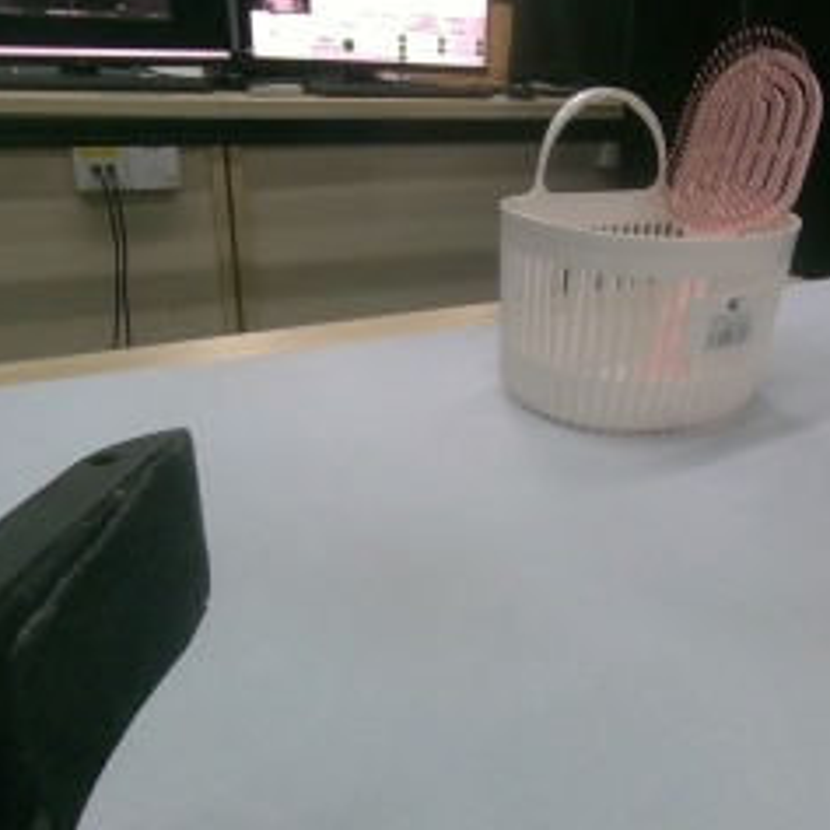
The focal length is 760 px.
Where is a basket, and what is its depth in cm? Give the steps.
Position in the image: (635, 299)
Edges: (501, 232), (775, 304)
Size in pixels = sqrt((775 - 501)^2 + (304 - 232)^2) = 283 px
Physical size: about 13.9 cm
Depth = focal length * physical size / size in pixels = 760 * 13.9 / 283 = 37.3 cm
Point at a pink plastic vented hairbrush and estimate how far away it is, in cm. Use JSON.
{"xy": [751, 120], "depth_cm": 39.6}
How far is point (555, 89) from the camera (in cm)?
195.0
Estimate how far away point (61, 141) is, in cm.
122.2
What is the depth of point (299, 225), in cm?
152.1
